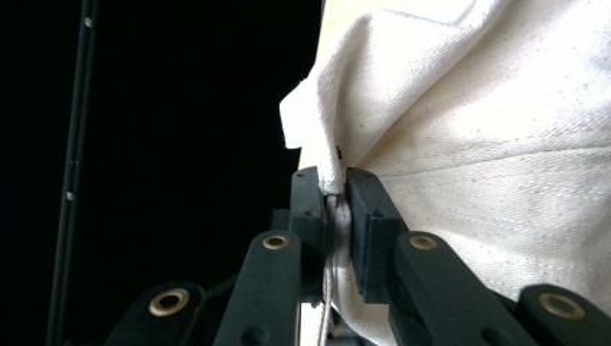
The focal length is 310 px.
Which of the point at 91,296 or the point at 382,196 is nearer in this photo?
the point at 382,196

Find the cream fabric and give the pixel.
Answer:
[469,144]

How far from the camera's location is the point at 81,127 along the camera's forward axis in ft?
3.149

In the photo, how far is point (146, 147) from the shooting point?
1.039m

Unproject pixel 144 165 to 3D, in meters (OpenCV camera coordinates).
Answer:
(-0.536, -0.025, 1.046)

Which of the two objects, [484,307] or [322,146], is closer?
[484,307]

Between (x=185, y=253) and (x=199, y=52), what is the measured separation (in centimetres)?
71.4

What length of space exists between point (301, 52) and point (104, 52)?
0.656m

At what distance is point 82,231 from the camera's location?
100.1cm

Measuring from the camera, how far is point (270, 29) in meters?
1.132

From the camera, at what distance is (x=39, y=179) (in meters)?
0.946

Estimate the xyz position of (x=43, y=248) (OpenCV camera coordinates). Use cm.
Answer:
(-82.1, 24.0, 97.8)

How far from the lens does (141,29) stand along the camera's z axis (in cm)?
98.7

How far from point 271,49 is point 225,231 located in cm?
70.1

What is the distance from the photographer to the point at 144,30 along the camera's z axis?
0.990 metres

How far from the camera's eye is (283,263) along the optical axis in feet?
0.222

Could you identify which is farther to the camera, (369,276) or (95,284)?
(95,284)

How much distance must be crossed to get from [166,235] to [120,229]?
0.480 feet
